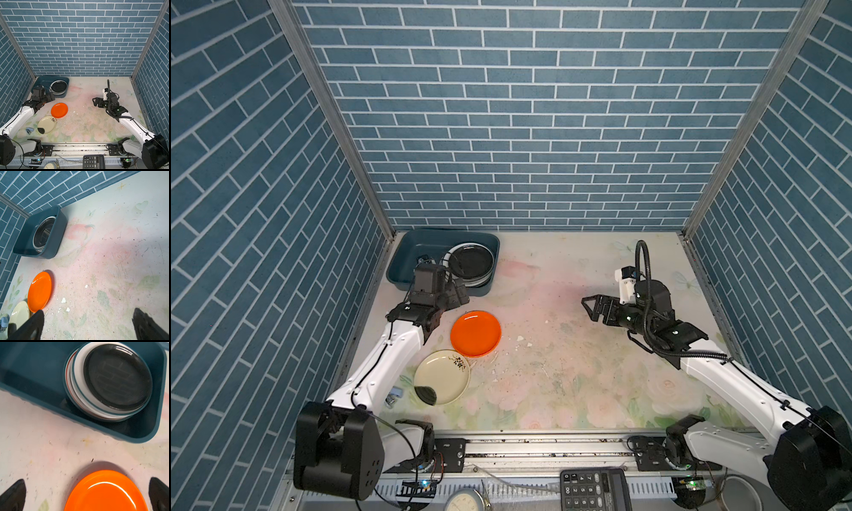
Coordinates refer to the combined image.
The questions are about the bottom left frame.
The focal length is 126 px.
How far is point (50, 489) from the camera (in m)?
0.223
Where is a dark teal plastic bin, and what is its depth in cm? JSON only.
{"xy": [28, 356], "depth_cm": 30.6}
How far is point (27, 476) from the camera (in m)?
0.224
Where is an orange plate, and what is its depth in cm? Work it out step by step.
Pixel: (104, 494)
Edge pixels: (72, 491), (139, 491)
Apparent size = 139 - 72 = 67 px
True size ~ 12.4 cm
Distance = focal length * true size / apparent size = 126 * 12.4 / 67 = 23.3 cm
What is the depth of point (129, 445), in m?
0.277
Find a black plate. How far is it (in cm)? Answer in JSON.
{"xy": [118, 377], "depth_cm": 27.1}
